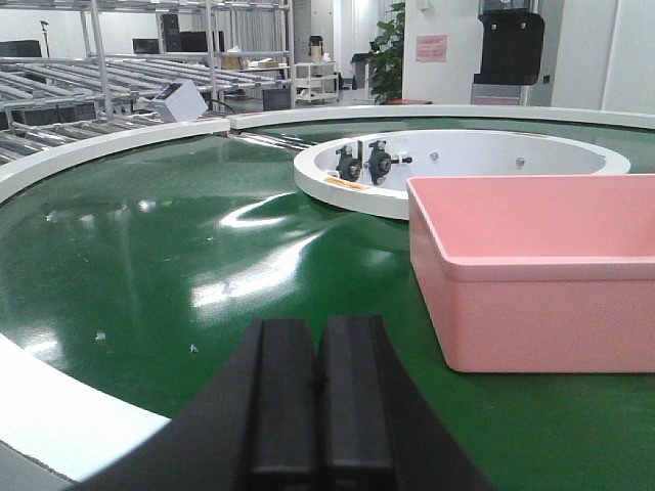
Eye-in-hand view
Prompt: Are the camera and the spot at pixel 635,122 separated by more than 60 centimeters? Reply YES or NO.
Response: YES

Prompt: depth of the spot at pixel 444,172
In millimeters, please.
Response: About 1224 millimeters

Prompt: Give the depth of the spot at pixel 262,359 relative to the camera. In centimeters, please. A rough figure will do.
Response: About 10 centimeters

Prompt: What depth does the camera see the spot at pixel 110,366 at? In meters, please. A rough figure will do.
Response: About 0.40 meters

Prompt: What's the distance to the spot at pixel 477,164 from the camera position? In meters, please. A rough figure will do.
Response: About 1.20 meters

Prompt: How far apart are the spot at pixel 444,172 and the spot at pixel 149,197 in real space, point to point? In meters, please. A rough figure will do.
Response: About 0.70 meters

